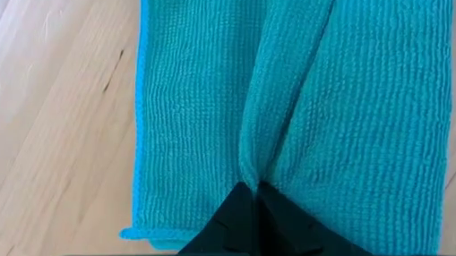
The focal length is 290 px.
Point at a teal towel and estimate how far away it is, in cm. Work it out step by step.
Location: (294, 89)
Edge pixels: (136, 113), (449, 121)
Size in pixels = √((449 - 136)² + (121 - 113)²) = 313 px
Physical size ≈ 11.2 cm
Depth = focal length · physical size / size in pixels = 290 · 11.2 / 313 = 10.4 cm
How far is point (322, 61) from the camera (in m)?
0.103
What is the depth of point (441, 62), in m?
0.095
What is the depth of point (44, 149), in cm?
13.3
